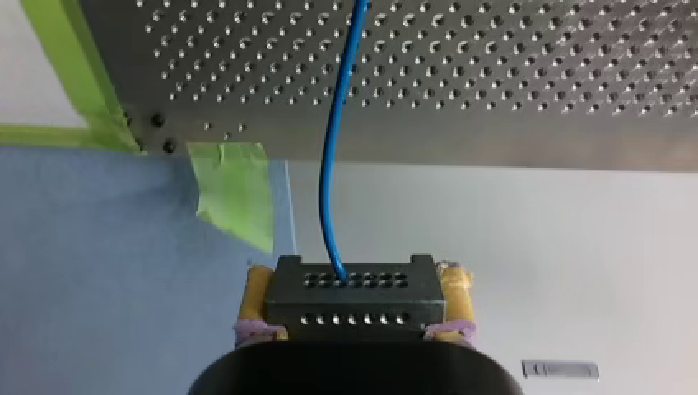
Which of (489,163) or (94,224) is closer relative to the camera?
(489,163)

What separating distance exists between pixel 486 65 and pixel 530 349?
491 mm

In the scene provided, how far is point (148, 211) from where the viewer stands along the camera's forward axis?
495 millimetres

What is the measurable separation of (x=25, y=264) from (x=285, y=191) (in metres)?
0.323

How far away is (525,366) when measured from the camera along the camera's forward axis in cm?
74.9

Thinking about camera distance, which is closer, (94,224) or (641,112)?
(641,112)

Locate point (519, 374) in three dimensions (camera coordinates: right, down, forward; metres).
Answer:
(0.258, 0.250, 0.764)

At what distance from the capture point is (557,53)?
13.39 inches

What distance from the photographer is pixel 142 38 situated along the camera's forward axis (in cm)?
36.8

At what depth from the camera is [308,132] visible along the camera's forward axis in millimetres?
402

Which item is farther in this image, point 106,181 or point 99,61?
point 106,181

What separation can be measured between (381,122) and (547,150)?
0.443 ft

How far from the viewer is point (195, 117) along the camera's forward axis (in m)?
0.406

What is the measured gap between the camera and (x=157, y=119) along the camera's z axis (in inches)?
16.42

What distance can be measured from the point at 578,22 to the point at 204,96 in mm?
275

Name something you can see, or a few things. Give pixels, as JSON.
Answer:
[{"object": "black connector", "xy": [354, 285]}, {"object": "blue cable", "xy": [328, 165]}]

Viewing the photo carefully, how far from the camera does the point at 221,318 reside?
59.8cm

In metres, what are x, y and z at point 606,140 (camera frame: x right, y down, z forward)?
(0.198, -0.055, 0.385)
